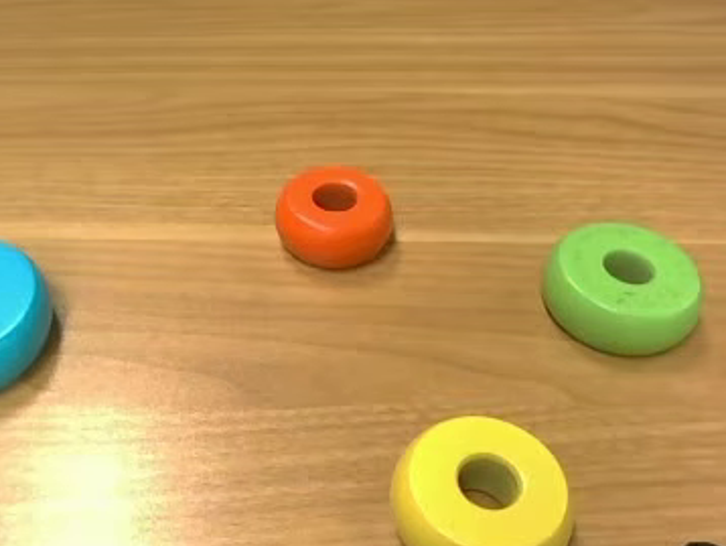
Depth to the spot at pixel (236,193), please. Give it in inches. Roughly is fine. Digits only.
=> 13
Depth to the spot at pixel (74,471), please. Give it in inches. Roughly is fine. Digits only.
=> 9
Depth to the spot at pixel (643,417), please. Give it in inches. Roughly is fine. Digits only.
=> 10
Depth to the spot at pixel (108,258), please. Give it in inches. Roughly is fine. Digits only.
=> 11
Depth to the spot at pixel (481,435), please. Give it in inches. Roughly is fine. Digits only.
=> 9
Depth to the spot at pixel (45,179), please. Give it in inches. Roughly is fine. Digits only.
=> 13
